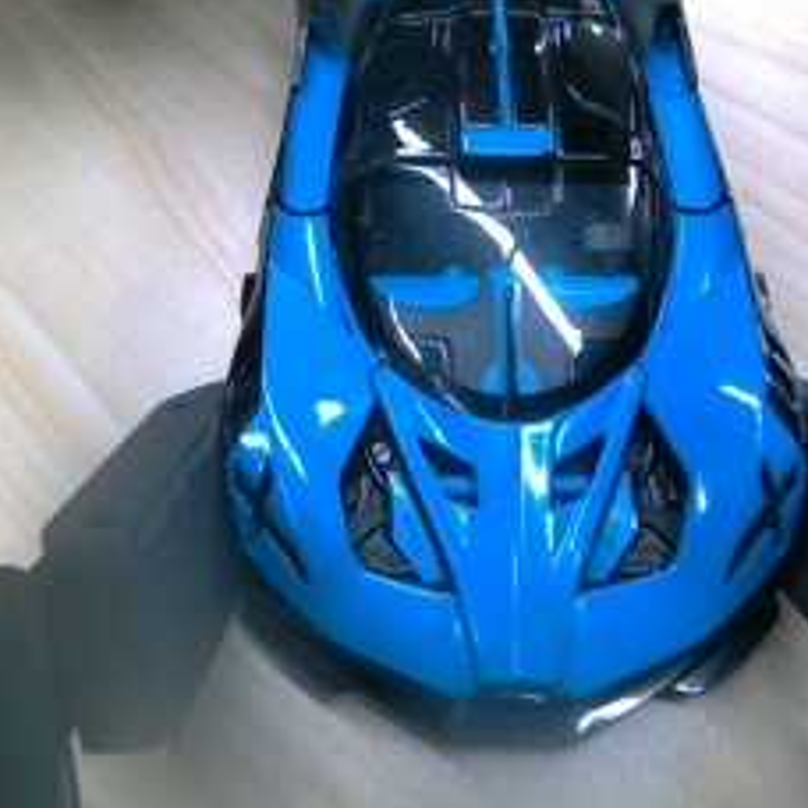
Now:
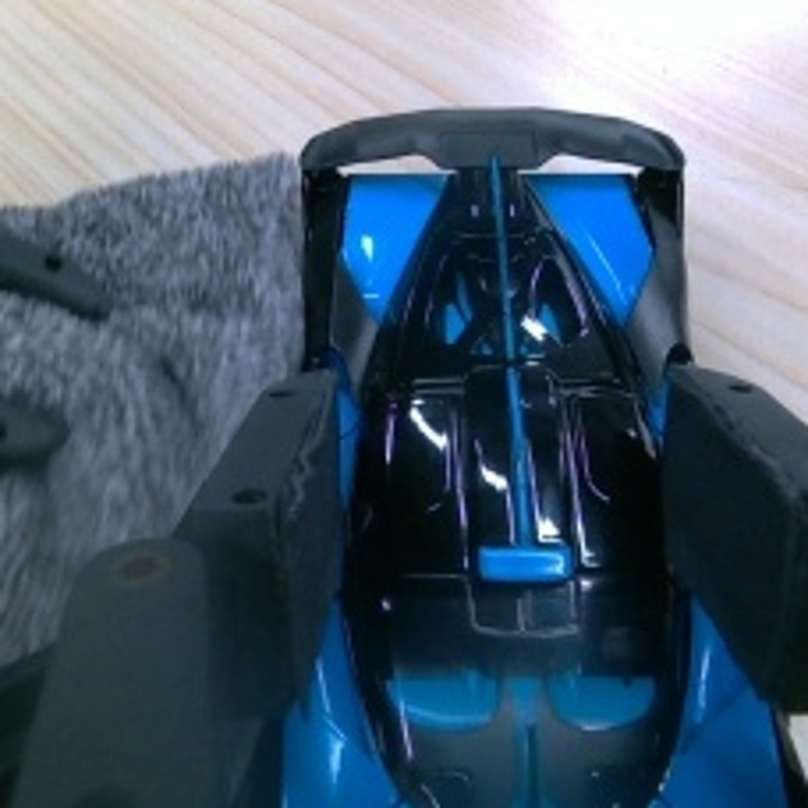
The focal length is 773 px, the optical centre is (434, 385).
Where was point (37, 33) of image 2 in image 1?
out of view
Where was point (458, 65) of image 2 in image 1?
out of view
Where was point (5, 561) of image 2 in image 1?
moved
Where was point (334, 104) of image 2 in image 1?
out of view
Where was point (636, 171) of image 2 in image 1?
out of view
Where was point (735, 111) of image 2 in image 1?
out of view
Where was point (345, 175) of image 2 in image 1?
out of view
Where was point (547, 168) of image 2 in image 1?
out of view
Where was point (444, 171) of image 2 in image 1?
out of view
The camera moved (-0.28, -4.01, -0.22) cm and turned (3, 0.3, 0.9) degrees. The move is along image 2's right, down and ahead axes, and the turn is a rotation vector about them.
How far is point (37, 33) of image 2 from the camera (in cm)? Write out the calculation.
In image 1: out of view, so can't triangulate
Estimated depth: about 21.7 cm
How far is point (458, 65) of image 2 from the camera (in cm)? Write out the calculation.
In image 1: out of view, so can't triangulate
Estimated depth: about 20.5 cm
